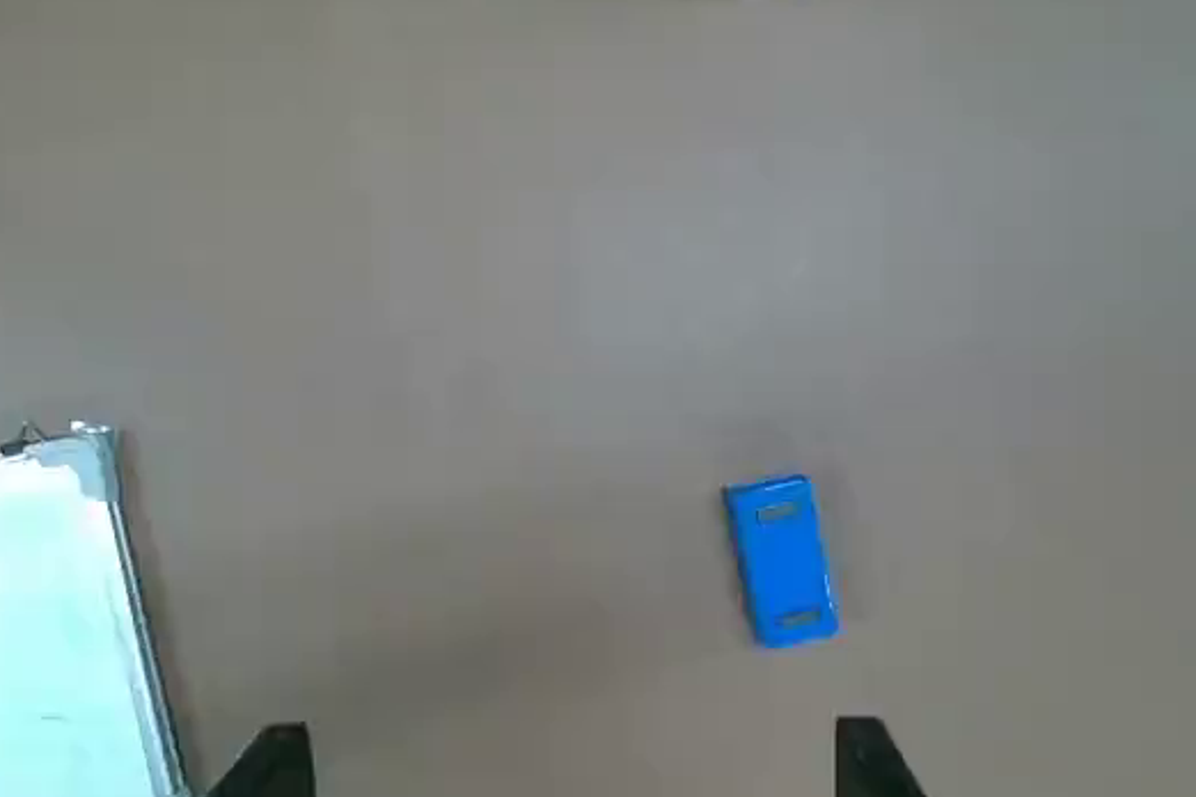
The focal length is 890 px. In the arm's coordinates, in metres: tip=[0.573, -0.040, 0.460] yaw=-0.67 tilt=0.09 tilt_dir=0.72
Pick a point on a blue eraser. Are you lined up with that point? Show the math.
Blue eraser: at (773, 514)
Where the gripper would land: (610, 474)
Error right in the image ≈ 0.105 m
Error up in the image ≈ -0.024 m
Image right, in the arm's axes = (cos(yaw), sin(yaw)) = (cos(-0.67), sin(-0.67)) = (0.784, -0.621)
Image up, in the arm's axes = (-sin(yaw), cos(yaw)) = (0.621, 0.784)
Move = error right × image right + error up × image up = 0.105 × (0.784, -0.621) + (-0.024) × (0.621, 0.784) = (0.067, -0.084) m
Goal = tip + move = (0.573, -0.040) + (0.067, -0.084) = (0.640, -0.124) m
Distance to move = √(0.067² + (-0.084)²) = 0.107 m
Lined up (within 0.02 m)? 0.107 ≥ 0.02, so no
